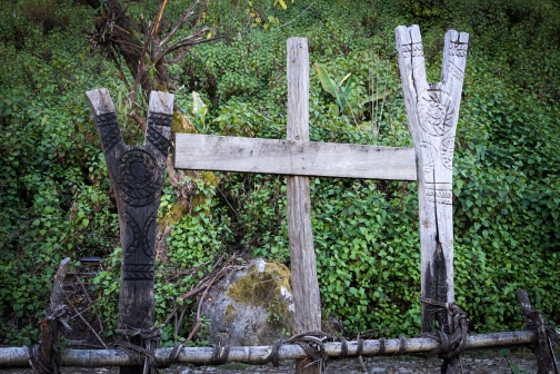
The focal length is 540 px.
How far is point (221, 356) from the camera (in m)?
3.289
